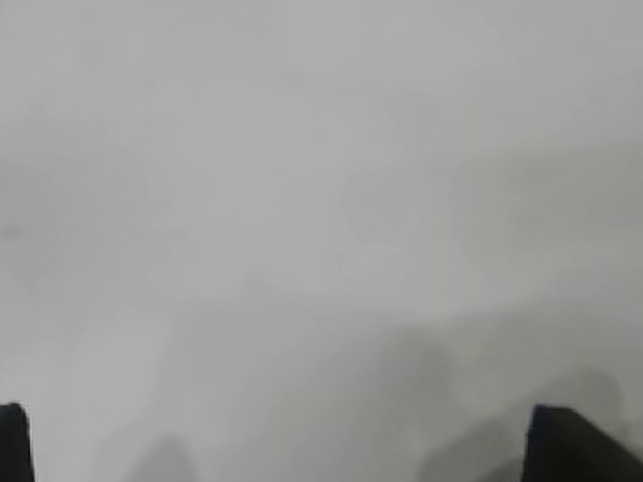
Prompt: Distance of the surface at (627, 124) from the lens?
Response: 40.9 cm.

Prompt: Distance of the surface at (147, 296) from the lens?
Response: 26.8 cm.

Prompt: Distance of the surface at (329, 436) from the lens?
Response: 27.8 cm.

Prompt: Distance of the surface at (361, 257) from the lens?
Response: 31.2 cm.

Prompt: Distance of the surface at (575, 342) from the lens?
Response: 34.2 cm.

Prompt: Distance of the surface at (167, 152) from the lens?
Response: 29.1 cm.

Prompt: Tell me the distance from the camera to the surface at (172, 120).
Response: 29.7 cm.

